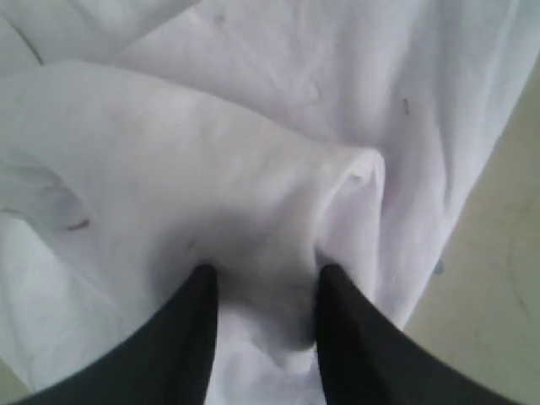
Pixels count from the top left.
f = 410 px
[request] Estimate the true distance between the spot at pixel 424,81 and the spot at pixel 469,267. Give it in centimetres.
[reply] 5.7 cm.
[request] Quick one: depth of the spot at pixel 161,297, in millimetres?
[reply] 133 mm.
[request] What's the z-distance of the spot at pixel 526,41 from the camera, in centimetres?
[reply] 10.5 cm.
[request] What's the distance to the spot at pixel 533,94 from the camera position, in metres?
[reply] 0.110 m.
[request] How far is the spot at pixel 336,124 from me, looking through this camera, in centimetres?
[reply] 13.2 cm.
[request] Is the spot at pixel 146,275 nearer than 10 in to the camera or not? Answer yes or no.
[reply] Yes.
